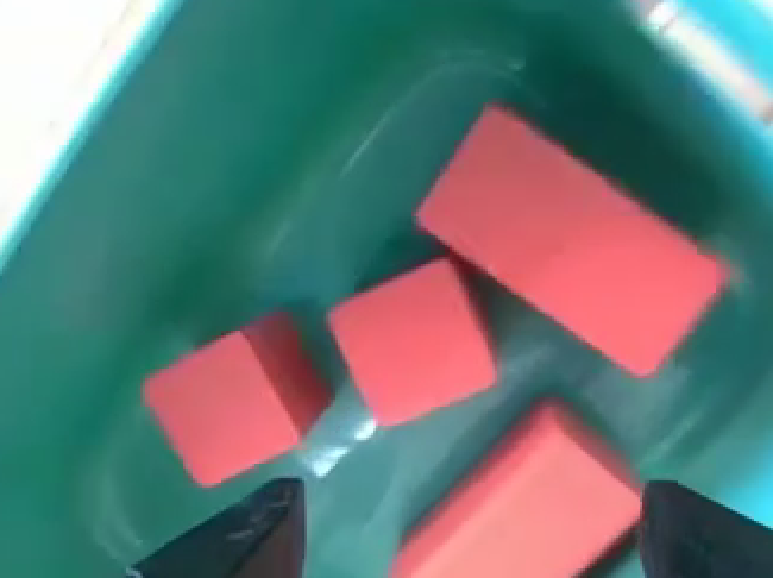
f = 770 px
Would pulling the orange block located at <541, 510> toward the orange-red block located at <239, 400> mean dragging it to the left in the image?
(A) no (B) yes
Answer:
B
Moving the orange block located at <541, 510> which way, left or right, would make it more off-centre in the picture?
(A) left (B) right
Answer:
B
